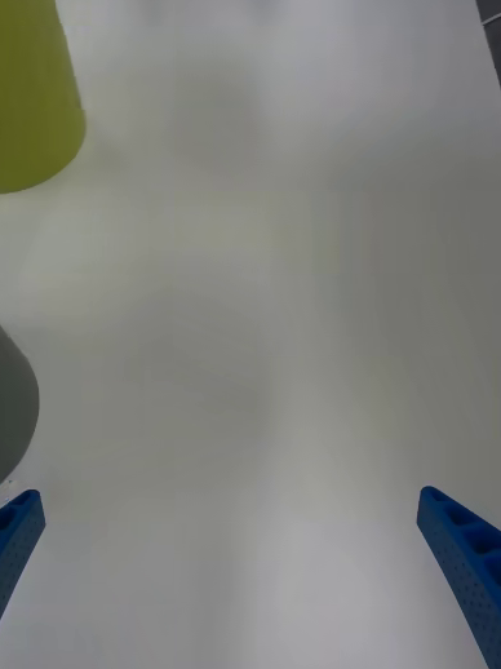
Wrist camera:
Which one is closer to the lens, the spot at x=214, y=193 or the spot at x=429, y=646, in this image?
the spot at x=429, y=646
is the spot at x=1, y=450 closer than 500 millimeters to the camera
yes
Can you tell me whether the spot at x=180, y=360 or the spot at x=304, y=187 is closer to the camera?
the spot at x=180, y=360
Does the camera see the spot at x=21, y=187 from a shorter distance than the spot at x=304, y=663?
no
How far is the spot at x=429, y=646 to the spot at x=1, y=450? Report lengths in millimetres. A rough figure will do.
about 321 millimeters
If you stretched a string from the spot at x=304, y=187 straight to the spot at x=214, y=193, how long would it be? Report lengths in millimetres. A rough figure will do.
about 86 millimeters
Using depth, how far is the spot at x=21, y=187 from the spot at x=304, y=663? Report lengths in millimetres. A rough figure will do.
about 477 millimeters
